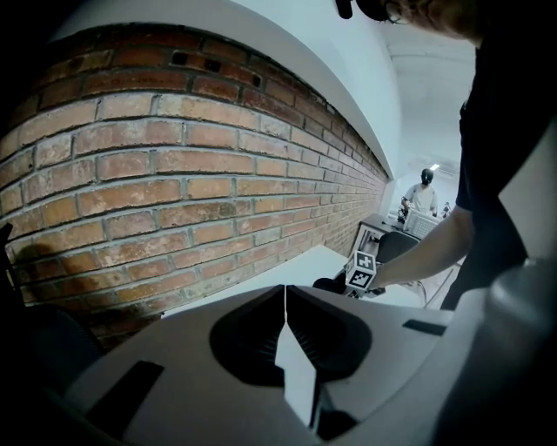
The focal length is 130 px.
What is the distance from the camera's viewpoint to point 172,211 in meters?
0.243

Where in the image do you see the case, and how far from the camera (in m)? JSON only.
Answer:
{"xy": [328, 284], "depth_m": 0.419}

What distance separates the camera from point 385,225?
4.367ft

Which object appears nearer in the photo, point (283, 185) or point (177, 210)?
point (177, 210)

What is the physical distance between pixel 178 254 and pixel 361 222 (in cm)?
160.2

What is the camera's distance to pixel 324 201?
0.660 m

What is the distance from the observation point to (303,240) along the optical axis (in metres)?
0.646

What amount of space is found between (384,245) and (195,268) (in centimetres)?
156.8

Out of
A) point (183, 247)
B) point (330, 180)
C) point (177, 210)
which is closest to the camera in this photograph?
point (177, 210)

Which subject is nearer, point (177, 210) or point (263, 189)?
point (177, 210)

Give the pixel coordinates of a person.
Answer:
(426,194)

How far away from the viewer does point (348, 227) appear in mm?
1119

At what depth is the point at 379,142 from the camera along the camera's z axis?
63.0cm

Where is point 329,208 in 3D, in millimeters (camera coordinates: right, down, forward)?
(285, -84, 726)

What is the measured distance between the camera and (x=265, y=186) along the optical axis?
392 mm

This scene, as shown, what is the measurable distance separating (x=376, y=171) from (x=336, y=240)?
103.7 centimetres

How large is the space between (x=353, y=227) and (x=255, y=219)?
3.894 ft

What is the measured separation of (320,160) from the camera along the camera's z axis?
528 mm

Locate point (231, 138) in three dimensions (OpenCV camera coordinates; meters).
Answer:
(-0.115, -0.203, 0.275)
